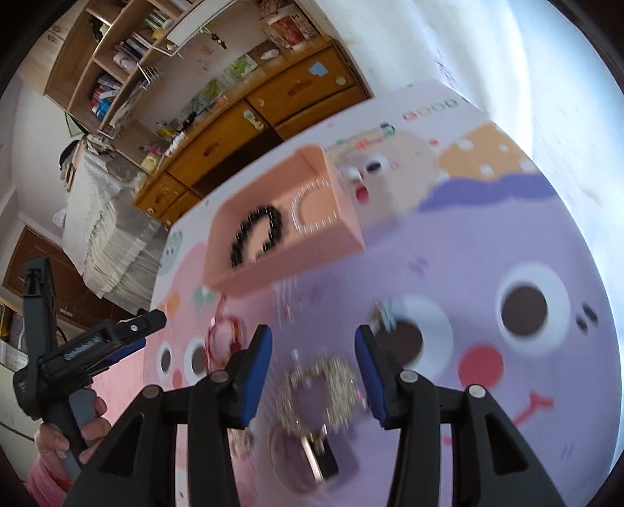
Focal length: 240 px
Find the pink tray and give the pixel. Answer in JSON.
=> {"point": [242, 279]}
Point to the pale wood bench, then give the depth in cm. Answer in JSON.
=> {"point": null, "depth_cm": null}
